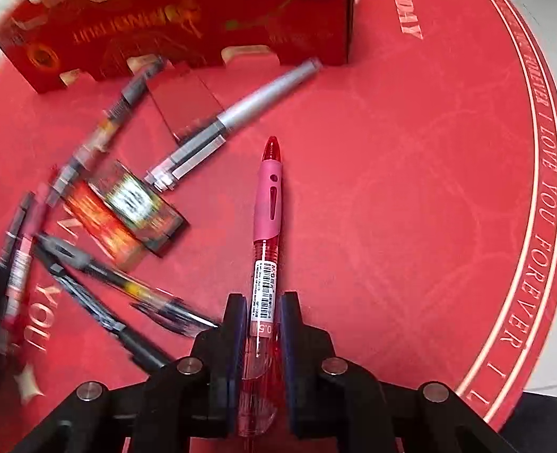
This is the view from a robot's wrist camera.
From where the picture was taken, the red pen at pixel column 267, row 238 is about 13 cm away.
From where the picture was taken, pixel column 184, row 119 is about 18 cm away.
From where the picture was taken, pixel column 229, row 48 is about 20 cm away.
